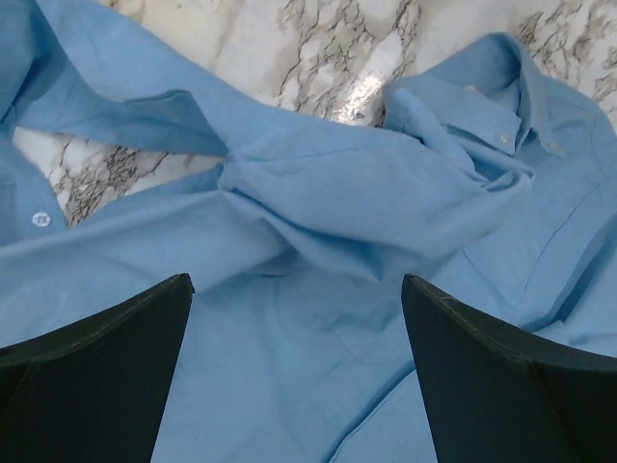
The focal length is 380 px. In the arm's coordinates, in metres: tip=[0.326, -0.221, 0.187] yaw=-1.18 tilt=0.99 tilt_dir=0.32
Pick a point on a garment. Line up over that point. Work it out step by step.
Garment: pixel (480, 192)
Spot straight below the gripper: (284, 281)
Error right in the image ~ 0.105 m
Error up in the image ~ 0.048 m
Image right, in the arm's axes = (cos(yaw), sin(yaw)) = (cos(-1.18), sin(-1.18)) = (0.381, -0.925)
Image up, in the arm's axes = (-sin(yaw), cos(yaw)) = (0.925, 0.381)
Move = error right * image right + error up * image up = 0.105 * (0.381, -0.925) + 0.048 * (0.925, 0.381) = (0.084, -0.079) m
Target = tip + move = (0.326, -0.221) + (0.084, -0.079) = (0.410, -0.300) m
Distance to move = sqrt(0.084**2 + (-0.079)**2) = 0.115 m
Already lined up (within 0.02 m)? 0.115 >= 0.02, so no
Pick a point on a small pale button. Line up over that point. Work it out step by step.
Small pale button: pixel (41, 219)
Spot straight below the gripper: (284, 281)
Error right in the image ~ -0.189 m
Error up in the image ~ 0.049 m
Image right, in the arm's axes = (cos(yaw), sin(yaw)) = (cos(-1.18), sin(-1.18)) = (0.381, -0.925)
Image up, in the arm's axes = (-sin(yaw), cos(yaw)) = (0.925, 0.381)
Move = error right * image right + error up * image up = -0.189 * (0.381, -0.925) + 0.049 * (0.925, 0.381) = (-0.027, 0.193) m
Target = tip + move = (0.326, -0.221) + (-0.027, 0.193) = (0.299, -0.028) m
Distance to move = sqrt((-0.027)**2 + 0.193**2) = 0.195 m
Already lined up (within 0.02 m)? 0.195 >= 0.02, so no
